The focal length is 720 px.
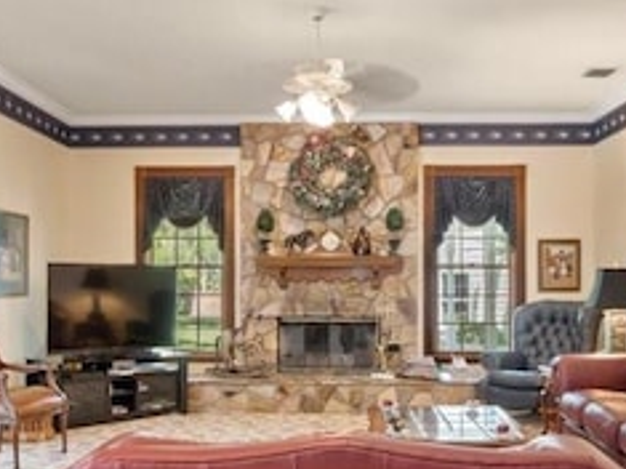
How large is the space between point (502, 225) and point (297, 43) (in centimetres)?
344

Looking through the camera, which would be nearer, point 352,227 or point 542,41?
point 542,41

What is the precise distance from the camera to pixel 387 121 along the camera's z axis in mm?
7809

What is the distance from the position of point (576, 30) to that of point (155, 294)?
14.8 feet

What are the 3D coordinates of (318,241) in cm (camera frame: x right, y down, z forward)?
(7, 10, 773)

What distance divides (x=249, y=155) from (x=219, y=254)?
112 cm

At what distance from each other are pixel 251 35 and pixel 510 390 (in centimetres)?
378

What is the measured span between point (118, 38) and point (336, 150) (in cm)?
297

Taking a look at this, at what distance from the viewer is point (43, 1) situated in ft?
15.5

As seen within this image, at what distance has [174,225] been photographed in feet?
26.1

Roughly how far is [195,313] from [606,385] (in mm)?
4385

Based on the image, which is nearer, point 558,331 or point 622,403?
point 622,403

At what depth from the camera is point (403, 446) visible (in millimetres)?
1786

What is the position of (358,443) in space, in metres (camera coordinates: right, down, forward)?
(0.12, 0.53, 1.77)

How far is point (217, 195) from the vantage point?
26.0ft

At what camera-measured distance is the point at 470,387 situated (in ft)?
22.5

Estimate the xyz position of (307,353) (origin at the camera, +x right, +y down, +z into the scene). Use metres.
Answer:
(-0.04, 1.30, 7.70)

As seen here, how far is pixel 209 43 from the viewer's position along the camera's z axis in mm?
5523

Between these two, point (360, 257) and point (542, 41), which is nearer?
point (542, 41)

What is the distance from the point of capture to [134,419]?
686cm

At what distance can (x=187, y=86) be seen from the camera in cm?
674
